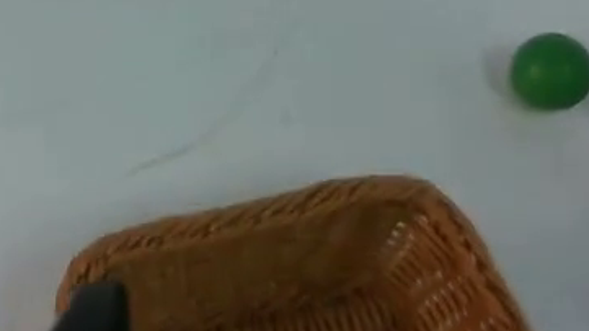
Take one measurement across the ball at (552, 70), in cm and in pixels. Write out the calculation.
Physical size ≈ 4.5 cm
Edge pixels: (552, 33), (552, 110)
Apparent size = 110 − 33 = 77 px
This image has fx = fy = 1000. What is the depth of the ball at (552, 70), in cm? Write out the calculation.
Depth = focal length × physical size / apparent size = 1000 × 4.5 / 77 = 58.4 cm
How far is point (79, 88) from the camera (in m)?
0.563
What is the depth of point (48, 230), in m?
0.509
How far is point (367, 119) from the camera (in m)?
0.581
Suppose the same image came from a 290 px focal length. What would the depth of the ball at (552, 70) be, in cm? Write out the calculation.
Depth = focal length × physical size / apparent size = 290 × 4.5 / 77 = 16.9 cm
